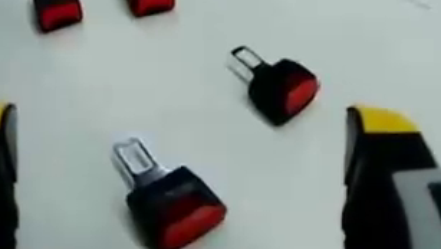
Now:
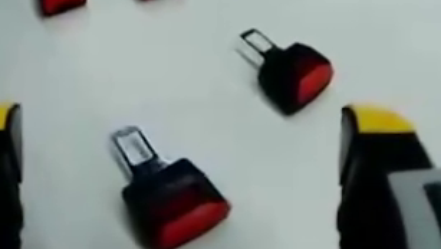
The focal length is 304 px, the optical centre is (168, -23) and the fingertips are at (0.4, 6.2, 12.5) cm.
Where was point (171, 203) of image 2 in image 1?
[172, 208]
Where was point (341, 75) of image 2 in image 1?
[326, 88]
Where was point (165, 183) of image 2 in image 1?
[166, 190]
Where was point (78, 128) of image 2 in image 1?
[78, 139]
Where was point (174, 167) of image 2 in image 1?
[173, 175]
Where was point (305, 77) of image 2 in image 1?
[292, 90]
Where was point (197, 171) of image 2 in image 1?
[195, 178]
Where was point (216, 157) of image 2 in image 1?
[212, 166]
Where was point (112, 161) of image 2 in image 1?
[115, 171]
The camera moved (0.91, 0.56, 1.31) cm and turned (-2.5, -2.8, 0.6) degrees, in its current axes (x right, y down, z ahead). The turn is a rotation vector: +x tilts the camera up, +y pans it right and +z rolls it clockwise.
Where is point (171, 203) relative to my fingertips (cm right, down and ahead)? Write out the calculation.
In image 1: (172, 208)
Lens distortion: noticeable, but triangulation still works here
Corrected for the turn = (172, 208) rotated by (2.5, 2.8, -0.6) degrees = (189, 188)
Parallax in x = 189 - 171 = 18 px
Pixels from centre = 189 - 168 = 21 px
Depth = (focal length * move right - pixels from centre * move ahead) / parallax = (304 * 0.91 - 21 * 1.31) / 18 = (276.64 - 27.51) / 18 = 249.13 / 18 = 13.8 cm
Right of the camera ≈ 0.2 cm
Down from the camera ≈ 12.9 cm
Offset = (right, down, depth) - fingertips = (0.2, 12.9, 13.8) - (0.4, 6.2, 12.5) = (-0.2, 6.7, 1.3) cm
Would the fingertips close on that exact spot? no
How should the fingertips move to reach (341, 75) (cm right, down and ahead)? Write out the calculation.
In image 1: (326, 88)
Lens distortion: too large to triangulate
Depth by eye ≈ 23.0 cm
Right of the camera ≈ 15.5 cm
Down from the camera ≈ 8.8 cm
Offset = (right, down, depth) - fingertips = (15.5, 8.8, 23.0) - (0.4, 6.2, 12.5) = (15.1, 2.6, 10.5) cm
Would the fingertips close on that exact spot? no
